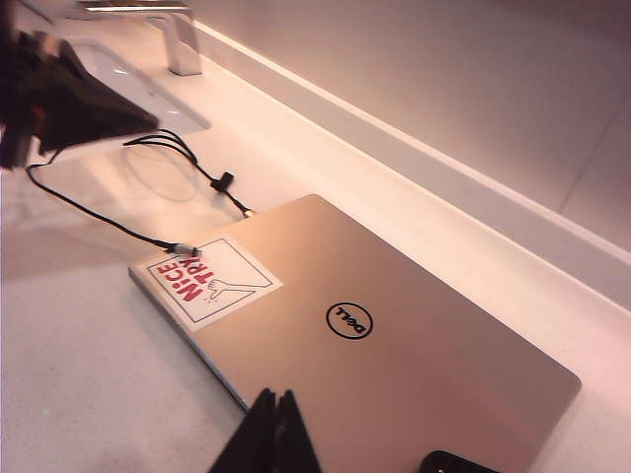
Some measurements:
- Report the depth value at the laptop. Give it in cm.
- Close to 38.8 cm.
